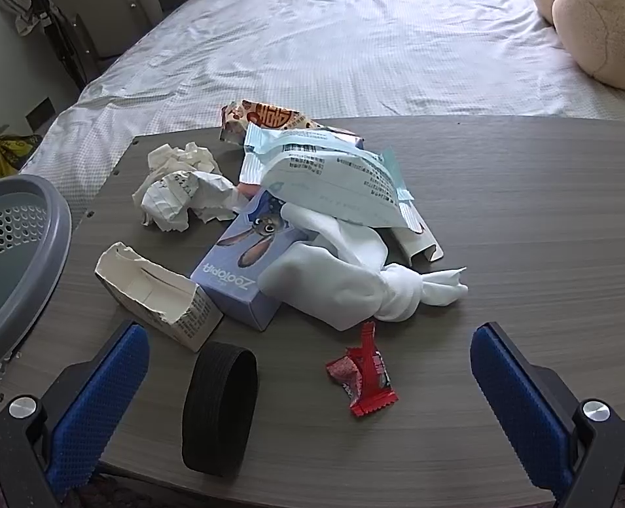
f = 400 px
- Does the spot at (x=576, y=213) fall at a range of less than 5 in from the camera? Format: JSON
- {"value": false}
- What distance is the spot at (x=222, y=349) from the camera at in inches? Format: JSON
- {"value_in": 7.3}
- The spot at (x=156, y=104) — depth in inches? Format: JSON
- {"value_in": 24.6}
- Does the spot at (x=160, y=399) or the spot at (x=373, y=129) sit farther from the camera? Format: JSON
- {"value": "spot at (x=373, y=129)"}
- Tell me the distance from the viewpoint to the spot at (x=18, y=84). I need it in inches. Format: JSON
- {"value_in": 48.4}
